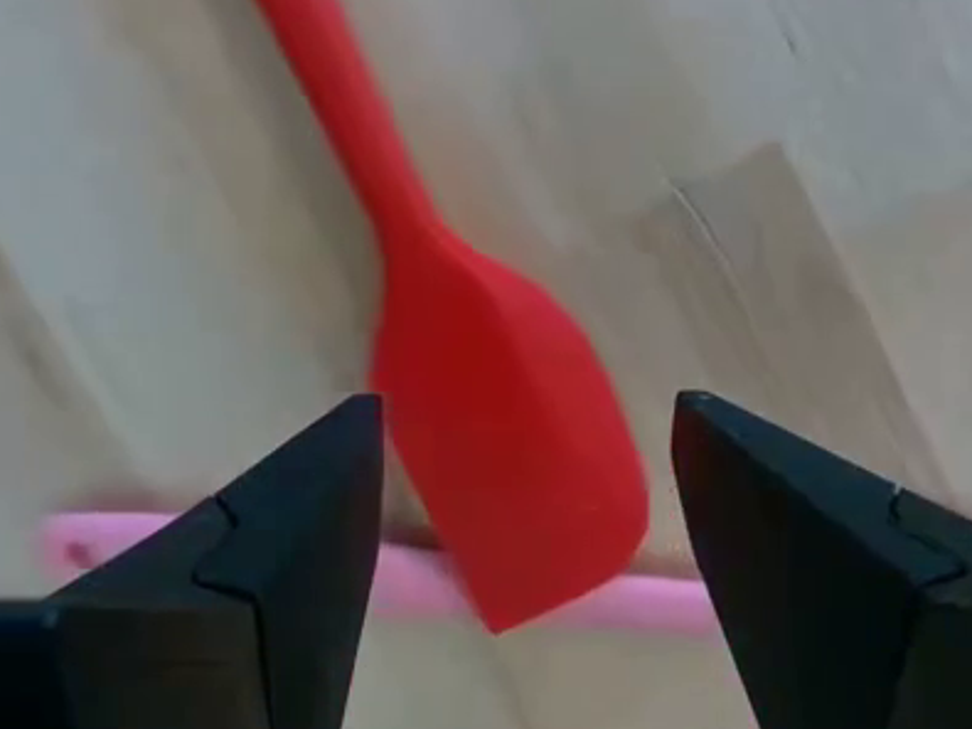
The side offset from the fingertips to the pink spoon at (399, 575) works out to 24 mm to the left.
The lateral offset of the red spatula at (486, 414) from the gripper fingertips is 8 mm to the left.
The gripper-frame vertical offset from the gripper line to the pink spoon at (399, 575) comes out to 47 mm down.
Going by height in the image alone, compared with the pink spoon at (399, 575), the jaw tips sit higher.
